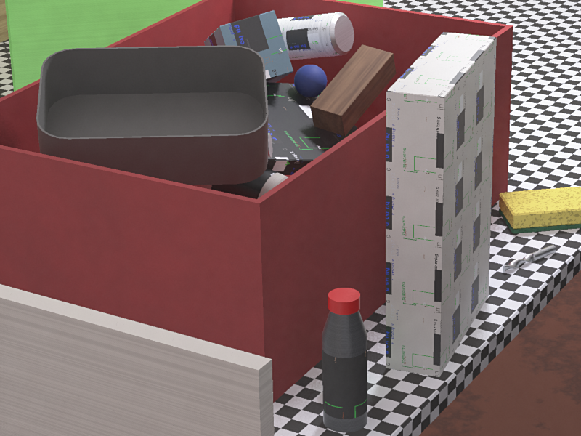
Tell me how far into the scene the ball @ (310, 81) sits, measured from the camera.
1.97 metres

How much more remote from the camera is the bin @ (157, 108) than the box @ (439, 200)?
0.24 metres

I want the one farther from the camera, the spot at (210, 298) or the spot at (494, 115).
The spot at (494, 115)

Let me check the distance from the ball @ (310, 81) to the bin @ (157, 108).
0.23 metres

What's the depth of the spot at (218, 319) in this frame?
1.60 metres

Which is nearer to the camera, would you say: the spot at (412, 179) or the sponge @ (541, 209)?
The spot at (412, 179)

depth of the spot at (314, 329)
1.67 metres

